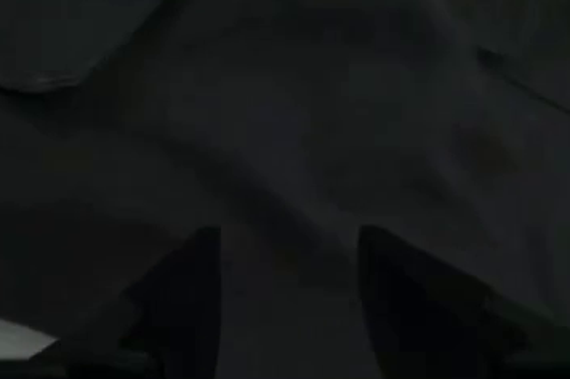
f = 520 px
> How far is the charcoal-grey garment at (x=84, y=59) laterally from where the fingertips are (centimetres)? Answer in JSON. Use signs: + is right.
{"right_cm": -6.7}
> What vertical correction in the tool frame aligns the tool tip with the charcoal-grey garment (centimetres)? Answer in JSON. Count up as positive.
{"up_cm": 2.7}
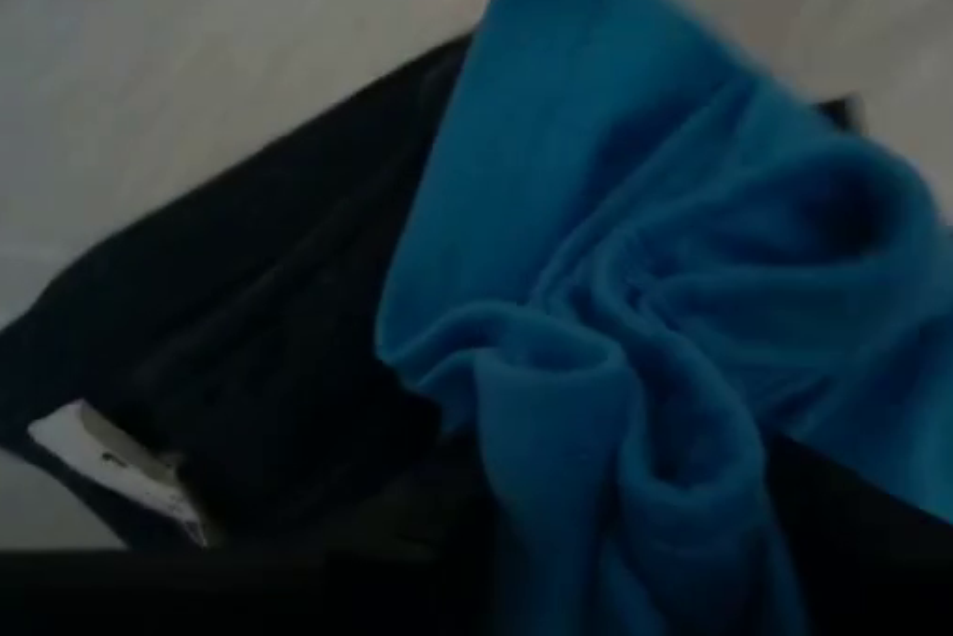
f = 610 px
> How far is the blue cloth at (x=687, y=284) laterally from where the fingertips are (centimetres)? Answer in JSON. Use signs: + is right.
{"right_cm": 1.3}
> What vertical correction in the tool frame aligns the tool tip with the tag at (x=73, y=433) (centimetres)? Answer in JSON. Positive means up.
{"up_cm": -1.4}
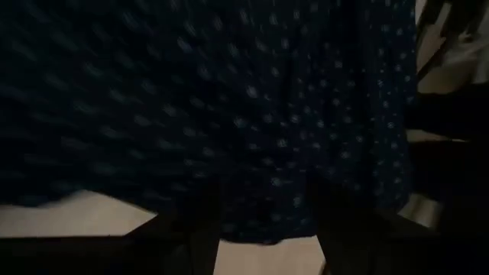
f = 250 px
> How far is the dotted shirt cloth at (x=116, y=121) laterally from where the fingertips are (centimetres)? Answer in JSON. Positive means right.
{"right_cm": -7.4}
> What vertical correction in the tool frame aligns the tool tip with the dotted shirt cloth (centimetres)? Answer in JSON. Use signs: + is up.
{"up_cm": 2.3}
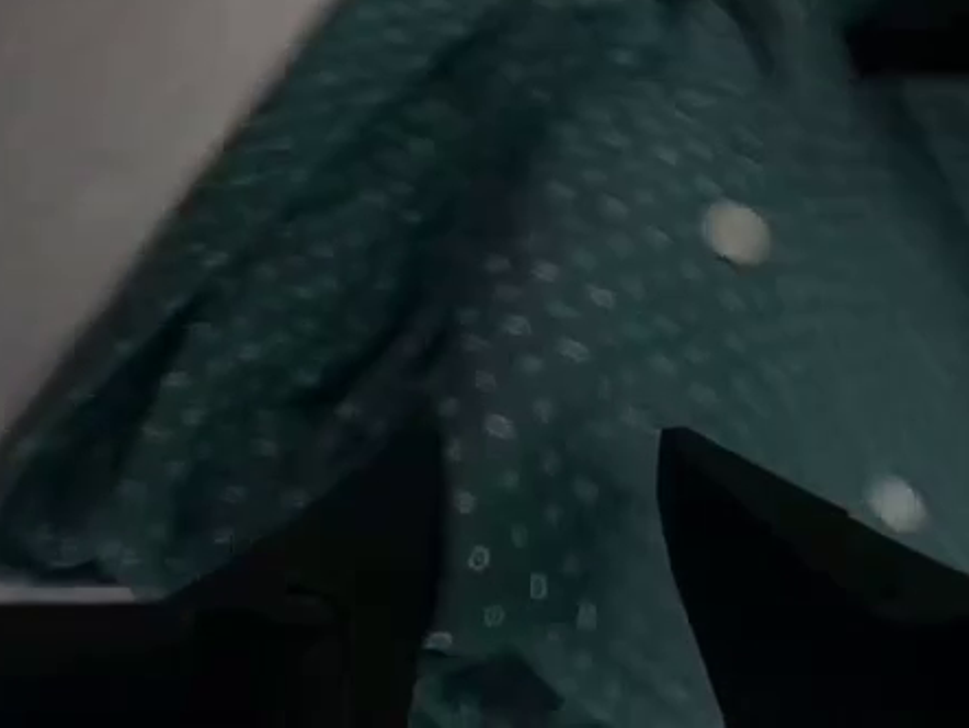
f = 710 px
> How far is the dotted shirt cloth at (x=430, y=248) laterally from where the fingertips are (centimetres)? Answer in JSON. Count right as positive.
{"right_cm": -2.6}
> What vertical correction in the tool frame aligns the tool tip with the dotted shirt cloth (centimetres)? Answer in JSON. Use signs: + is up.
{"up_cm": 2.1}
